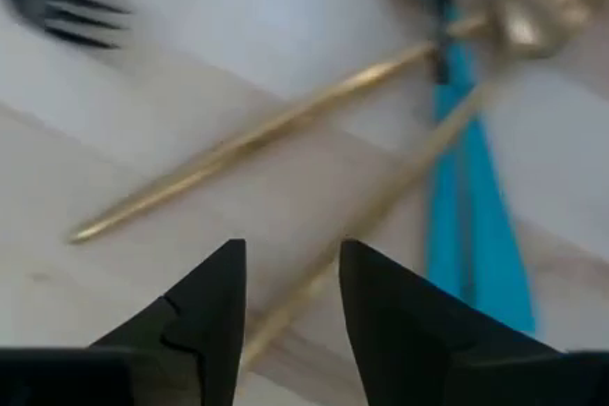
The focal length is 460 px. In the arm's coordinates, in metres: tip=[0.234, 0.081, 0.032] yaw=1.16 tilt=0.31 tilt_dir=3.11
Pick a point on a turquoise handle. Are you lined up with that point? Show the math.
Turquoise handle: pixel (494, 239)
Going straight down, the gripper lands at: (298, 226)
Error right in the picture ≈ 0.063 m
Error up in the picture ≈ -0.003 m
Picture right, in the arm's axes = (cos(yaw), sin(yaw)) = (cos(1.16), sin(1.16)) = (0.399, 0.917)
Picture up, in the arm's axes = (-sin(yaw), cos(yaw)) = (-0.917, 0.399)
Move = error right · picture right + error up · picture up = 0.063 · (0.399, 0.917) + (-0.003) · (-0.917, 0.399) = (0.028, 0.057) m
Target = tip + move = (0.234, 0.081) + (0.028, 0.057) = (0.262, 0.138) m
Length of the move = √(0.028² + 0.057²) = 0.064 m
Lined up (within 0.02 m)? 0.064 ≥ 0.02, so no
